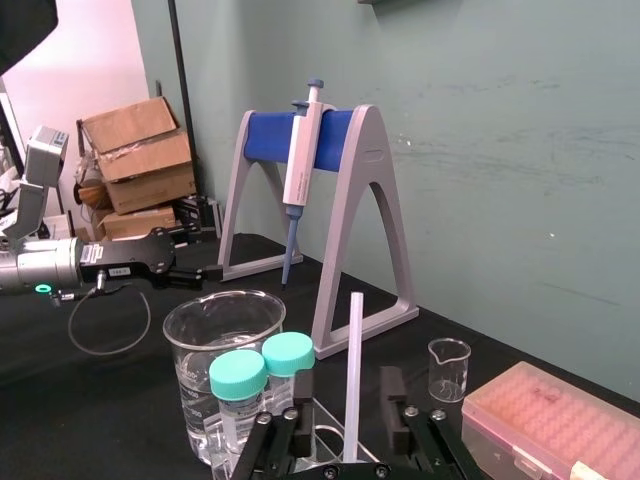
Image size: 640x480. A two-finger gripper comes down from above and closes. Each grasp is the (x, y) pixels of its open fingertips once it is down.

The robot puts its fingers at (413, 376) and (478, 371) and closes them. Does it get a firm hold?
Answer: Yes

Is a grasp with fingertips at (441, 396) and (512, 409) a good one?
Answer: No

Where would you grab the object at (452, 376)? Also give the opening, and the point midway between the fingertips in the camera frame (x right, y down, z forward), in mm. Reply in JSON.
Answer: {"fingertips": [[416, 370], [479, 380]], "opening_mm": 59, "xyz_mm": [120, 126, 383]}

